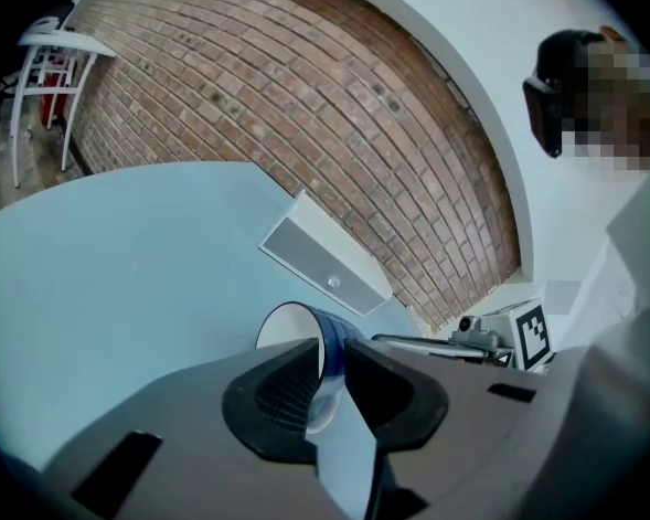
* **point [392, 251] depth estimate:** 0.605m
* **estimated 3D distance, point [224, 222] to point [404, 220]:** 0.547m
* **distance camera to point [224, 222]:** 0.211m
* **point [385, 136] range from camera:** 0.422m
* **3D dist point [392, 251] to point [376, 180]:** 0.266m
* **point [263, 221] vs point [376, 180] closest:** Point [263, 221]
